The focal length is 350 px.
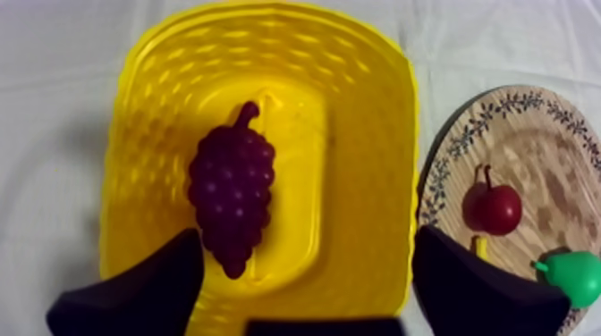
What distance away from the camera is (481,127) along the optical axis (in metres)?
0.320

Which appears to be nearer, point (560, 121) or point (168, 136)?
point (168, 136)

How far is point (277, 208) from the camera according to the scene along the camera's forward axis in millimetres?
306

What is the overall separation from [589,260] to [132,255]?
44.5 cm

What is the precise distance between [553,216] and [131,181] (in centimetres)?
43.3

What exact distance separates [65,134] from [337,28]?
0.922 ft

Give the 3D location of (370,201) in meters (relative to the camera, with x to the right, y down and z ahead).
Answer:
(0.054, 0.023, 0.259)

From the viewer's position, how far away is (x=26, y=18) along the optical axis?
296mm

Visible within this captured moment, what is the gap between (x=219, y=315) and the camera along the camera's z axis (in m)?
0.249

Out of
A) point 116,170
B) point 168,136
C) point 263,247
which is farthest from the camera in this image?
point 263,247

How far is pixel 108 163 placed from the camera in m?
0.186

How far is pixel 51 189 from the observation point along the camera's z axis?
0.287 m

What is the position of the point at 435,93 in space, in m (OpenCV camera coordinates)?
(0.138, -0.079, 0.327)

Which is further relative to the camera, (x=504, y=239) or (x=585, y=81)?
(x=585, y=81)

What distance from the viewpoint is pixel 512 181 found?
1.069ft

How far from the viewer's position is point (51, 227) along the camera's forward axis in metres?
0.284

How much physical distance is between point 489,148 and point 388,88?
165mm

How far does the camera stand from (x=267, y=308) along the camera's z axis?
0.278 metres

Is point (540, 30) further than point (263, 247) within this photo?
Yes

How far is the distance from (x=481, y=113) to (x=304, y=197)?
0.203 metres

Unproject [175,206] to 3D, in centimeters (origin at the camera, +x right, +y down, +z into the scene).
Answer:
(-10.7, 3.1, 28.4)

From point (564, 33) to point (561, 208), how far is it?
24.9 cm

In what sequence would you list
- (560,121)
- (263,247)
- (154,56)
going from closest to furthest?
1. (154,56)
2. (263,247)
3. (560,121)
